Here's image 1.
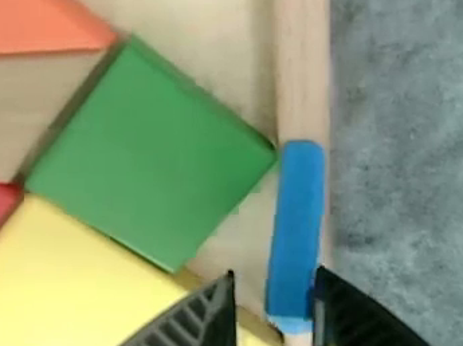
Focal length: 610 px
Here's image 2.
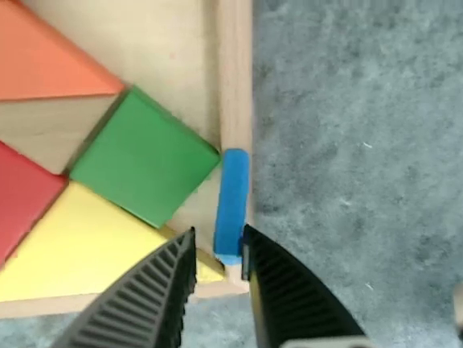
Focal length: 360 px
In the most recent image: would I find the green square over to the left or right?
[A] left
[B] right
A
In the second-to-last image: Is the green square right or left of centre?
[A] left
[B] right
A
